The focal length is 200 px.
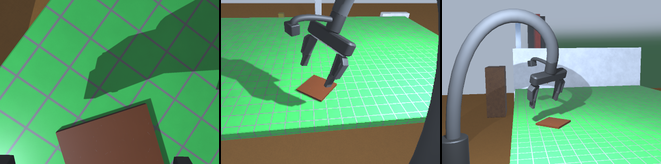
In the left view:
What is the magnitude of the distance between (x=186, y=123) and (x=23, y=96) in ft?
0.62

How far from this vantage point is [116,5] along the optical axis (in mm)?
229

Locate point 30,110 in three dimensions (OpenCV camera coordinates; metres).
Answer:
(-0.086, 0.031, 0.218)

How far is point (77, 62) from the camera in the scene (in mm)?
224

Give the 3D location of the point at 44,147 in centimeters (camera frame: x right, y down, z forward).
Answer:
(-7.1, 7.2, 21.9)

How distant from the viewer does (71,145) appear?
215 mm

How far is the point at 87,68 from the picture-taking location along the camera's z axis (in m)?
0.23

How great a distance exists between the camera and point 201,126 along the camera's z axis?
0.24 m

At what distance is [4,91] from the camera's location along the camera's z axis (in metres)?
0.21

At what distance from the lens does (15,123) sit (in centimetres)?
21.6

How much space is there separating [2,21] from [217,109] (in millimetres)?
831

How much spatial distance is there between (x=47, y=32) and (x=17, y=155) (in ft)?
0.45

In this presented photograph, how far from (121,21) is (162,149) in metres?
0.15

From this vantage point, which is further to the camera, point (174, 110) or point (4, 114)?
point (174, 110)

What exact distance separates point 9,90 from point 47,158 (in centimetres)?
8.4

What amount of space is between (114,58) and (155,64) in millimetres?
48

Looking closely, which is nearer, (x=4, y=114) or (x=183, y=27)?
(x=4, y=114)

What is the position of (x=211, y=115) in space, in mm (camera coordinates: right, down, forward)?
(123, 41, 241)

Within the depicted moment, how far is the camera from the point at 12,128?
0.21m

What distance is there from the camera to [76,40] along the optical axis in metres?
0.22
